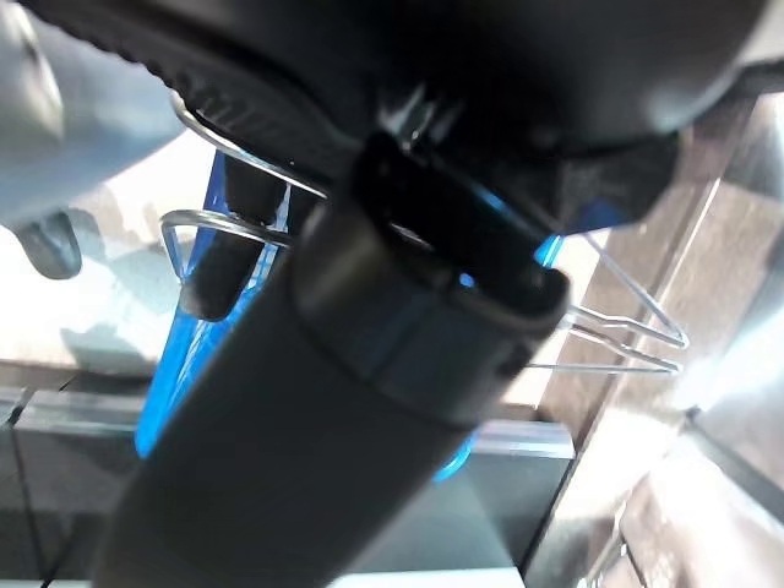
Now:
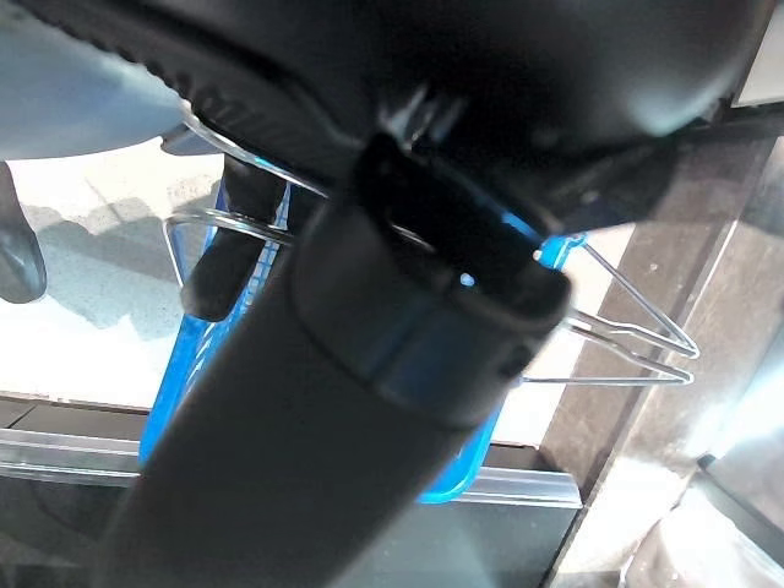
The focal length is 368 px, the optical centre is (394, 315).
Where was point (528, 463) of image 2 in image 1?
[526, 418]
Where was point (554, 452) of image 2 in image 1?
[551, 409]
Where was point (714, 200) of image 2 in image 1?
[699, 162]
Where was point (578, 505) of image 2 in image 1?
[572, 455]
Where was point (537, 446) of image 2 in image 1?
[535, 406]
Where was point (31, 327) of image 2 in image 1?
[67, 303]
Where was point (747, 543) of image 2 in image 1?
[732, 486]
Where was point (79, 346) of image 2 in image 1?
[111, 318]
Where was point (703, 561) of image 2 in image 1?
[691, 505]
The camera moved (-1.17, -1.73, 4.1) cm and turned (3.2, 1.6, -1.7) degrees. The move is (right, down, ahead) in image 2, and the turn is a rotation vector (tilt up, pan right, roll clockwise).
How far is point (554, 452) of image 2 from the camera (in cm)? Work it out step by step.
In image 1: (551, 409)
Lens distortion: small
Corrected for the turn = (551, 409) rotated by (-3.2, -1.6, 1.7) degrees = (538, 435)
Shift in y = 435 - 452 = -17 px
Pixels from centre = 435 - 315 = 120 px
Depth = (focal length * move down - pixels from centre * move ahead) / shift = (368 * (-1.73) - 120 * 4.1) / (-17) = (-636.64 - 492) / (-17) = -1128.64 / (-17) = 66.4 cm
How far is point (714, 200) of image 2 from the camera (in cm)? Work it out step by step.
In image 1: (699, 162)
Lens distortion: small
Corrected for the turn = (699, 162) rotated by (-3.2, -1.6, 1.7) degrees = (680, 197)
Shift in x = 680 - 714 = -34 px
Pixels from centre = 680 - 394 = 286 px
Depth = (focal length * move right - pixels from centre * move ahead) / shift = (368 * (-1.17) - 286 * 4.1) / (-34) = (-430.56 - 1172.6) / (-34) = -1603.16 / (-34) = 47.2 cm
